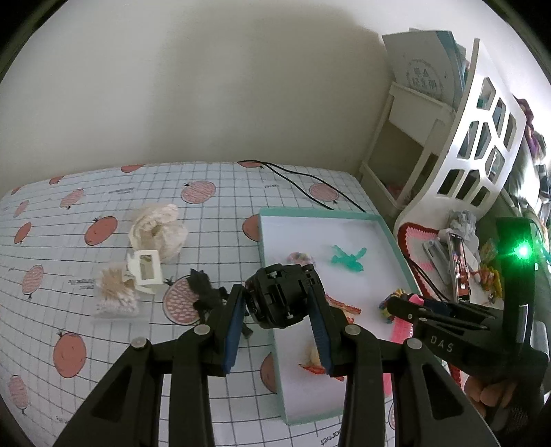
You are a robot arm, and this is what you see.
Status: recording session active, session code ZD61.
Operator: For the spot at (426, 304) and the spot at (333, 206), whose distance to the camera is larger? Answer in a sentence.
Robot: Ranking the spot at (426, 304) and the spot at (333, 206) by depth, the farther comes out as the spot at (333, 206).
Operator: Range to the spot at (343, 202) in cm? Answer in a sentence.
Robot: The distance between the lens and the spot at (343, 202) is 43.1 centimetres.
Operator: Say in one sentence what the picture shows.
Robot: The picture shows black gripper equipment over a patterned tabletop holding a tray and several small objects.
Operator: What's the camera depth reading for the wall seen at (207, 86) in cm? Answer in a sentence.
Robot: The picture puts the wall seen at (207, 86) at a depth of 38.3 centimetres.
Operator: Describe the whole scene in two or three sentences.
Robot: A table with a grid-patterned cover and reddish round prints stands against a plain pale wall. On it are a shallow tray of small items, a crumpled pale fabric-like item and a few other small objects. Black gripper parts reach in from the bottom, and a white openwork rack and assorted clutter sit on the right.
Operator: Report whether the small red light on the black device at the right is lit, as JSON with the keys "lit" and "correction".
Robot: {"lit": true, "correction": "The light is green, not red."}
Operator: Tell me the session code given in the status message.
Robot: The session code is ZD61.
